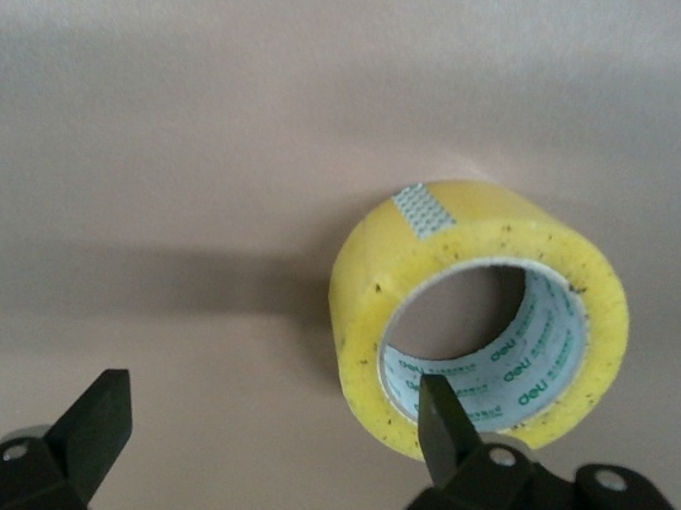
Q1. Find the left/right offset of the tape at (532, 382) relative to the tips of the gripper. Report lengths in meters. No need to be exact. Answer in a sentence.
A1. To be in line with the tape at (532, 382), the fingertips should slide 0.10 m to the right.

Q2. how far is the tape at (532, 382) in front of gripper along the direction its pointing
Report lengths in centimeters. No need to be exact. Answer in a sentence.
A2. The tape at (532, 382) lies ahead of the gripper tips, along the gripper axis, by 3 cm.

